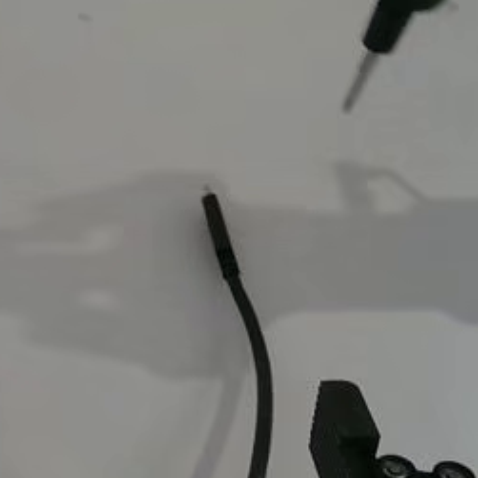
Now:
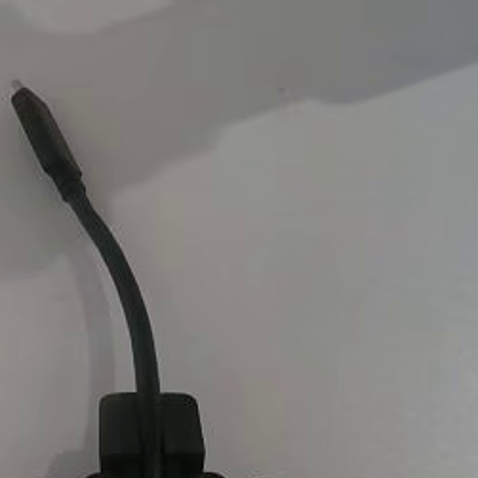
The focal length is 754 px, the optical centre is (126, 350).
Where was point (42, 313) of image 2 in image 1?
[179, 389]
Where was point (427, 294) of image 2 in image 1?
[471, 459]
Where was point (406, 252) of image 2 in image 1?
[463, 425]
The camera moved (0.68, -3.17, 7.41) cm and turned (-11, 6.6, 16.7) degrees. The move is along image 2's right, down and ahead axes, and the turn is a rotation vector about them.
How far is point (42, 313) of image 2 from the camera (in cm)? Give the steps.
Same point in image 1: (179, 389)
Lens distortion: small
Without the rotation = (179, 389) rotated by (11, -6.6, -16.7) degrees = (81, 241)
Parallax in y = 241 - 313 = -72 px
Pixels from centre = 241 - 350 = -109 px
Depth = (focal length * move down - pixels from centre * move ahead) / parallax = (754 * (-3.17) - (-109) * 7.41) / (-72) = (-2390.18 - (-807.69)) / (-72) = -1582.49 / (-72) = 22.0 cm
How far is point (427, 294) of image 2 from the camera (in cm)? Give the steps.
Same point in image 1: (471, 459)
Lens distortion: small
Without the rotation = (471, 459) rotated by (11, -6.6, -16.7) degrees = (368, 227)
Parallax in y = 227 - 294 = -67 px
Pixels from centre = 227 - 350 = -123 px
Depth = (focal length * move down - pixels from centre * move ahead) / parallax = (754 * (-3.17) - (-123) * 7.41) / (-67) = (-2390.18 - (-911.43)) / (-67) = -1478.75 / (-67) = 22.1 cm
